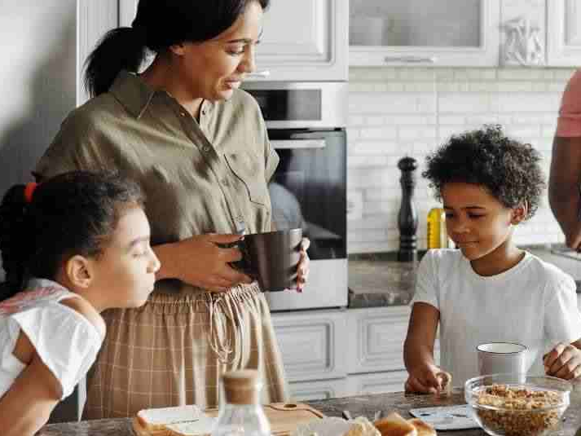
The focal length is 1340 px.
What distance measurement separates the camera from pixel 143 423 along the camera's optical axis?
180 cm

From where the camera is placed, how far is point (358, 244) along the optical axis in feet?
13.1

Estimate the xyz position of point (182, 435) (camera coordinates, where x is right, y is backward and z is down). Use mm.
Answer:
(-138, -1751, 281)

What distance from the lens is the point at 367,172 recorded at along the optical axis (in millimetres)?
3948

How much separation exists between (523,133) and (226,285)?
213 cm

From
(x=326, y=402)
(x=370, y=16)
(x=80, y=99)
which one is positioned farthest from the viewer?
(x=370, y=16)

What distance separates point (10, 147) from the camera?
2898 mm

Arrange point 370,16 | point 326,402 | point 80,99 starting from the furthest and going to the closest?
1. point 370,16
2. point 80,99
3. point 326,402

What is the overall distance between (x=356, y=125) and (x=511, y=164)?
1.56 m

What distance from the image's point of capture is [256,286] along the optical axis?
234cm

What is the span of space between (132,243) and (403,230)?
2.23m

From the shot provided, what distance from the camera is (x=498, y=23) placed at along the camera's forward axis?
364cm

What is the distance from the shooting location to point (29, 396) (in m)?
1.61

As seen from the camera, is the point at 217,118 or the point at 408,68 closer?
the point at 217,118

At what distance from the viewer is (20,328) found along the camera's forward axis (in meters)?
1.62

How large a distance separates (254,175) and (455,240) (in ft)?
1.25

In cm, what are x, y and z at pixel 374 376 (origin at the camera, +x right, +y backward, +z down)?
(21, -343, 41)

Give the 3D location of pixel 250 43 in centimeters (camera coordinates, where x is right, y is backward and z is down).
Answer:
(-6, -220, -28)

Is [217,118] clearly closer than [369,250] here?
Yes

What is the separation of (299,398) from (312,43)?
2.91ft

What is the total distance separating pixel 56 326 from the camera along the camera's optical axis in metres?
1.63

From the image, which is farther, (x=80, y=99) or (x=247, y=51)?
(x=80, y=99)

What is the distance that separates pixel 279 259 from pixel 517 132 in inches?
85.6
